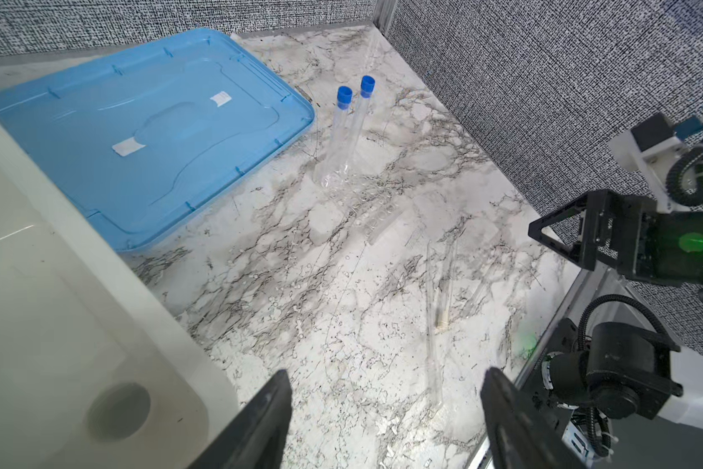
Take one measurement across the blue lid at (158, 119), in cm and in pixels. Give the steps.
Actual span ~ 24.5 cm
Edges: (111, 55), (215, 196)
Span in the image = sqrt((215 - 111)**2 + (196 - 55)**2) = 175 px
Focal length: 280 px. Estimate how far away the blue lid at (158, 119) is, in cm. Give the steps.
Distance = focal length * actual span / span in the image = 280 * 24.5 / 175 = 39.2 cm
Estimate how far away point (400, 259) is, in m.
0.422
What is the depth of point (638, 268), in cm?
23.3
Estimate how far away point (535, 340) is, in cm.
44.1
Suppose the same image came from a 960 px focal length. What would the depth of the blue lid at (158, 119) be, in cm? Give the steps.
Distance = focal length * actual span / span in the image = 960 * 24.5 / 175 = 134.4 cm
